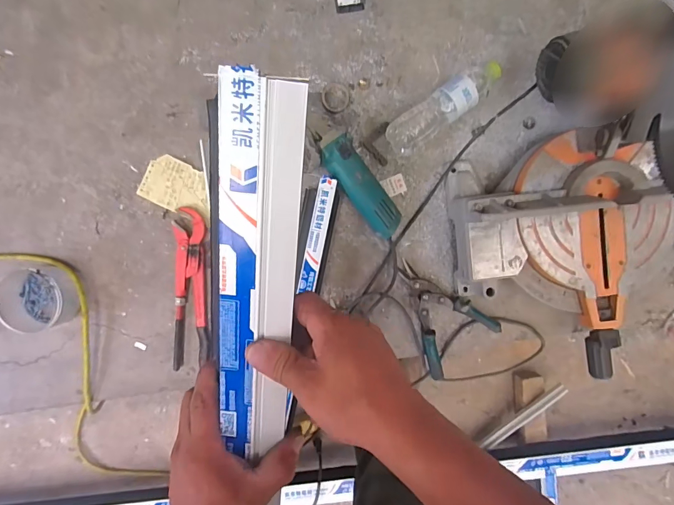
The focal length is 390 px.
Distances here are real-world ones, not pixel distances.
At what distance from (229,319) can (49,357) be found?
64.2 centimetres

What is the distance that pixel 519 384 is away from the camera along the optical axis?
3.329ft

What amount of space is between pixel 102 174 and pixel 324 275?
1.431ft

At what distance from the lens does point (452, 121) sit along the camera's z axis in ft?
2.27

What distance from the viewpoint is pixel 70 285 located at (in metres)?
0.69

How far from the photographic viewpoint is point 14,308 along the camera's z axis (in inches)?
26.06

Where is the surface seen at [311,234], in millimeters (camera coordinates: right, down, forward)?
(-45, -32, 665)

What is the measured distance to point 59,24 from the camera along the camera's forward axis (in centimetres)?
66.1

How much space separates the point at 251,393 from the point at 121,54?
2.171 feet

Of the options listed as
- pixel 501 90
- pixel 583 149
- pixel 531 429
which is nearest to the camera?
pixel 583 149

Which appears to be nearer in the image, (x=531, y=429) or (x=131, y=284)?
(x=131, y=284)

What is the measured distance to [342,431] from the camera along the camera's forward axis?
0.24 meters

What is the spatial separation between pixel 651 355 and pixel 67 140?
1.36 meters

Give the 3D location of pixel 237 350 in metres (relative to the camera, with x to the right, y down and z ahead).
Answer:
(-0.074, 0.073, 0.286)

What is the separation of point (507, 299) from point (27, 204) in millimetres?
885

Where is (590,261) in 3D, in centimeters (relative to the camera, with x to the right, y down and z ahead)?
(42.6, 1.5, 64.9)

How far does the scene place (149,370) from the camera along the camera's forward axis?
0.73 metres

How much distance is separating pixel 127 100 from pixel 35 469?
3.294 feet

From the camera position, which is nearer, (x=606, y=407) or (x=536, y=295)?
(x=536, y=295)

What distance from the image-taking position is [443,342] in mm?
741

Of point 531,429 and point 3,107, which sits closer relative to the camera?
point 3,107

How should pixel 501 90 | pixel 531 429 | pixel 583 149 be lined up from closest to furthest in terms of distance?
pixel 583 149, pixel 501 90, pixel 531 429

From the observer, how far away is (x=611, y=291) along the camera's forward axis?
0.65 meters
